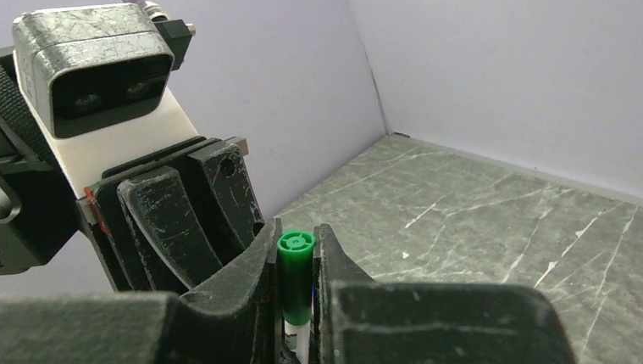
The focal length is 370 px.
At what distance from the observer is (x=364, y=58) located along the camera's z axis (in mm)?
878

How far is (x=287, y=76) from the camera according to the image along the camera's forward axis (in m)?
0.78

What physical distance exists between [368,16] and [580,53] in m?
0.42

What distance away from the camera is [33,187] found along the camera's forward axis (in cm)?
21.5

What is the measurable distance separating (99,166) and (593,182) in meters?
0.71

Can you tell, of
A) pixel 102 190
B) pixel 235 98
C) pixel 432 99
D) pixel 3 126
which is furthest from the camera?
pixel 432 99

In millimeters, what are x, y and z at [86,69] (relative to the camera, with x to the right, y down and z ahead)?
(-72, -35, 111)

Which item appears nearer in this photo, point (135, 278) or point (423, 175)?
point (135, 278)

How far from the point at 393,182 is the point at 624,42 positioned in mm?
430

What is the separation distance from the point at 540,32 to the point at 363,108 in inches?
17.38

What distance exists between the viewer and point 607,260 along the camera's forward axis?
0.49 meters

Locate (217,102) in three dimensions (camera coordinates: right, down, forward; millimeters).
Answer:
(-202, -154, 711)

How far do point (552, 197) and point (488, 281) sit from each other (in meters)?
0.20

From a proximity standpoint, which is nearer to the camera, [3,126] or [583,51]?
[3,126]

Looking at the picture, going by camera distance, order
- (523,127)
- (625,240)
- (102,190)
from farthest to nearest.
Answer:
(523,127)
(625,240)
(102,190)

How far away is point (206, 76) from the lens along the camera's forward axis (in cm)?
68.7

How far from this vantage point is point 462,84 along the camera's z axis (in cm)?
70.6

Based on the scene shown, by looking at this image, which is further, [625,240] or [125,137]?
[625,240]

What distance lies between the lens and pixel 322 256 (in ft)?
0.34

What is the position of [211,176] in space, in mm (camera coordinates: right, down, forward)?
(-47, -2, 155)

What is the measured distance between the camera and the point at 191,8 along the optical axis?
0.64 metres

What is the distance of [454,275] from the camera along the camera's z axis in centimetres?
54.7

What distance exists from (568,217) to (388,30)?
0.49m
